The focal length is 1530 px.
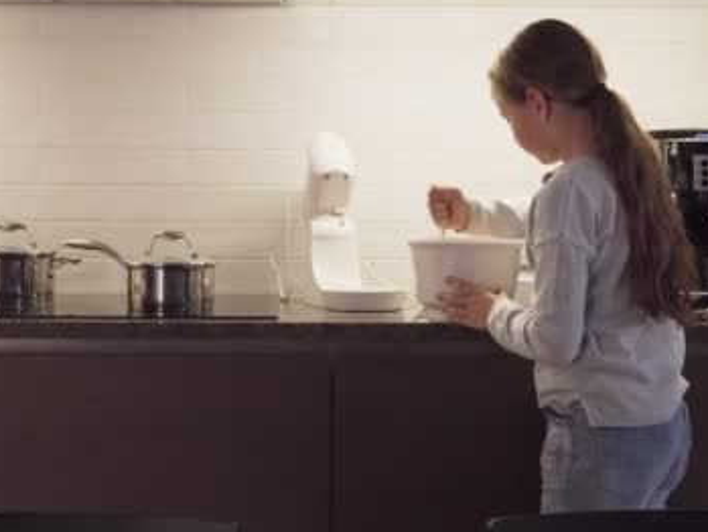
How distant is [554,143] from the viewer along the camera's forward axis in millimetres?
2440

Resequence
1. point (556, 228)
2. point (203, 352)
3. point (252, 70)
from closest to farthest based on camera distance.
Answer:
1. point (556, 228)
2. point (203, 352)
3. point (252, 70)

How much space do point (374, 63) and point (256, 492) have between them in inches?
41.5

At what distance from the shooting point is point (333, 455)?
281cm

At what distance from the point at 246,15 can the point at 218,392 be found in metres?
0.97

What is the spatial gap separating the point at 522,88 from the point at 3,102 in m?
1.41

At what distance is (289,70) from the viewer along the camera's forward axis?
338 centimetres

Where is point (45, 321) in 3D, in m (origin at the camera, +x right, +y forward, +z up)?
(-0.56, 2.78, -0.10)

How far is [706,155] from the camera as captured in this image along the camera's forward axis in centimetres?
298

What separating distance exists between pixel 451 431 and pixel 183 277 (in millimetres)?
613

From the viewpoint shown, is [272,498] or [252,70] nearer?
[272,498]

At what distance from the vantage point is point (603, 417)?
2.36m

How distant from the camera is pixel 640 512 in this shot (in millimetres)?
1466

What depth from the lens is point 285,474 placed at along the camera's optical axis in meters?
2.82

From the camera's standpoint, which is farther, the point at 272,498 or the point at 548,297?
the point at 272,498

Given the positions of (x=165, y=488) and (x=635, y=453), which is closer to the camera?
(x=635, y=453)

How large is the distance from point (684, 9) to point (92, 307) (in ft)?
4.74

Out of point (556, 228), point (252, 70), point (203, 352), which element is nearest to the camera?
point (556, 228)

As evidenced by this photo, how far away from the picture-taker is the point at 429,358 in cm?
280

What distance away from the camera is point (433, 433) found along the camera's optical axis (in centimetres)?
282

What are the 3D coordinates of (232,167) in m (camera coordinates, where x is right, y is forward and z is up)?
(-0.27, 3.39, 0.22)

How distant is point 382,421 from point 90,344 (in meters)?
0.55

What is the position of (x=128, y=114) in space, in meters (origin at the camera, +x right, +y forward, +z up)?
(-0.50, 3.38, 0.34)
